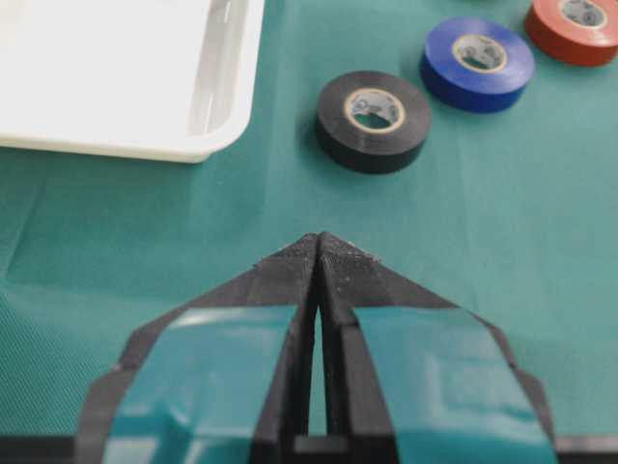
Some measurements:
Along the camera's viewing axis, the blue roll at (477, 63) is 416mm out.
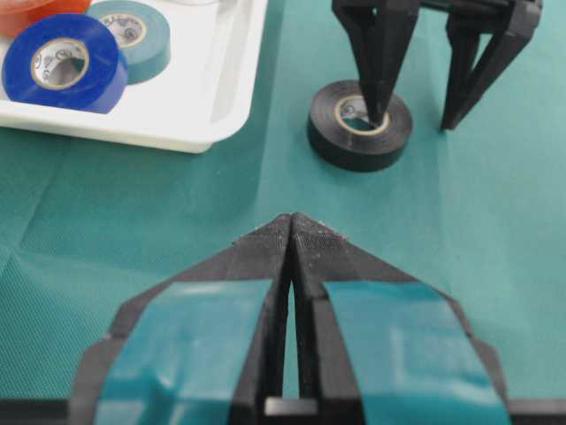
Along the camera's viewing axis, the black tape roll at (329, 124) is 289mm out.
